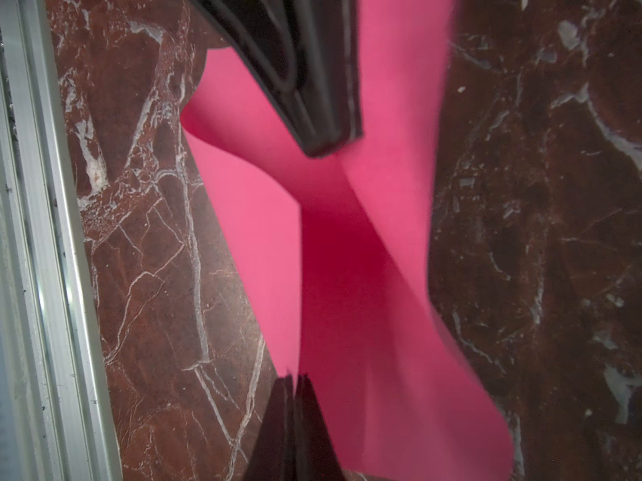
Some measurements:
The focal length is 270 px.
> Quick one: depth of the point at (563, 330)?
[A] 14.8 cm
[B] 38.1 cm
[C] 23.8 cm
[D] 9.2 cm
A
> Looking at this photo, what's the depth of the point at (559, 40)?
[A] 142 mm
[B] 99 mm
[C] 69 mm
A
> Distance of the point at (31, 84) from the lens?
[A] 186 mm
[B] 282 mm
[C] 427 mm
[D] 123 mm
A
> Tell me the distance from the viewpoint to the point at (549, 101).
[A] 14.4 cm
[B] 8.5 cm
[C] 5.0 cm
A
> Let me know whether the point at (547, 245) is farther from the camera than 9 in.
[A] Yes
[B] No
B
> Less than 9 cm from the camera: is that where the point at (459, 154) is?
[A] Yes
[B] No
B
